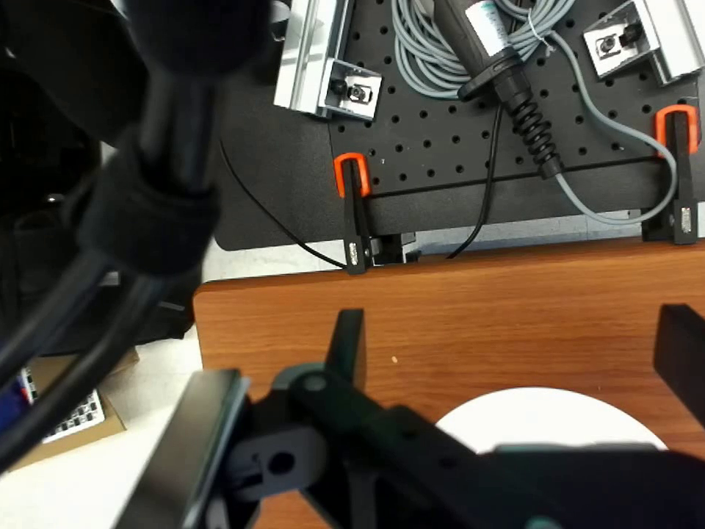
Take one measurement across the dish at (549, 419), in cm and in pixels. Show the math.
Actual size ≈ 13.5 cm
Opposite edges: (438, 420), (633, 417)
Size in pixels = sqrt((633 - 438)^2 + (420 - 417)^2) = 195 px
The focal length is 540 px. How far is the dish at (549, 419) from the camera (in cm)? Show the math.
Distance = focal length * actual size / size in pixels = 540 * 13.5 / 195 = 37.4 cm
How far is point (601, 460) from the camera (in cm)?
9.4
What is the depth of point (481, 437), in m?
0.415
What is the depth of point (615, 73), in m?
0.440
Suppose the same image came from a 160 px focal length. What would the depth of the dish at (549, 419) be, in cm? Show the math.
Distance = focal length * actual size / size in pixels = 160 * 13.5 / 195 = 11.1 cm
